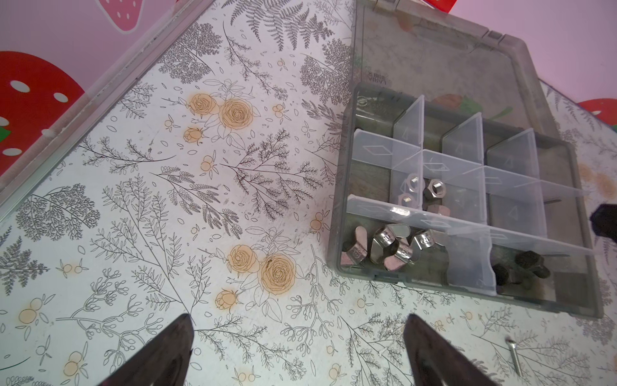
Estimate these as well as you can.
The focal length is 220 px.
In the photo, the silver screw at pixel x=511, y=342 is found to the right of the gripper.
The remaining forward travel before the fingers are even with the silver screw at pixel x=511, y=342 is 91mm.
